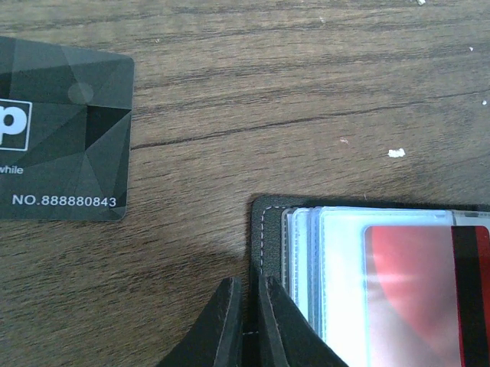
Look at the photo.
Query: The red credit card located at (x=427, y=273) is the target. Which way does the dark card located at (x=66, y=95) have to move in the image to reach it, right or left?
Result: right
Query: Judging by the image, which way, down or up, should the red credit card located at (x=427, y=273) go to reach the dark card located at (x=66, y=95)?
Result: up
Query: Does 3 cm of forward motion undershoot the red credit card located at (x=427, y=273), in terms of where the gripper's fingertips end up?
Result: no
